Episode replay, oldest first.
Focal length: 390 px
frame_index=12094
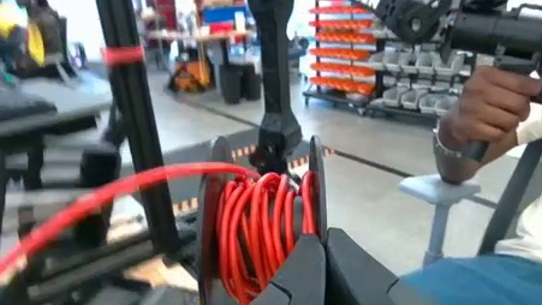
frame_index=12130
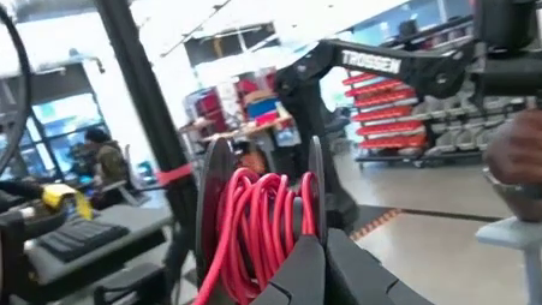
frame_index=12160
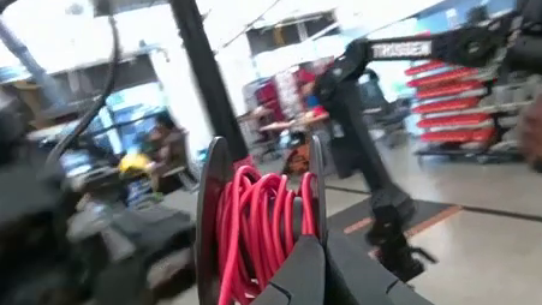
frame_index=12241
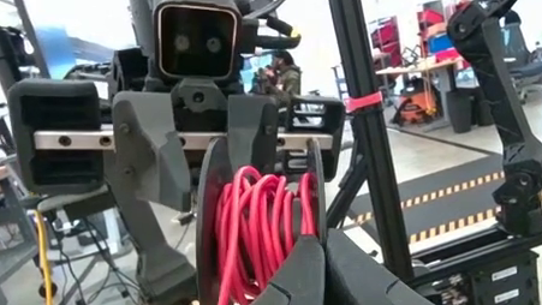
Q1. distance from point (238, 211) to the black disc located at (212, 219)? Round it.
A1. 1 centimetre.

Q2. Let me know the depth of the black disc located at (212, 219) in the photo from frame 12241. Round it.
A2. 13 centimetres.

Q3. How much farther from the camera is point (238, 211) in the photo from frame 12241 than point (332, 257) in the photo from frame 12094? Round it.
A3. 5 centimetres.

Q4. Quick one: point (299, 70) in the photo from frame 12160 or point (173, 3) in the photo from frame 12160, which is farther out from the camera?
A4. Point (299, 70) in the photo from frame 12160.

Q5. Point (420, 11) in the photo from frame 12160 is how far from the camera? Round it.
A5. 478 centimetres.

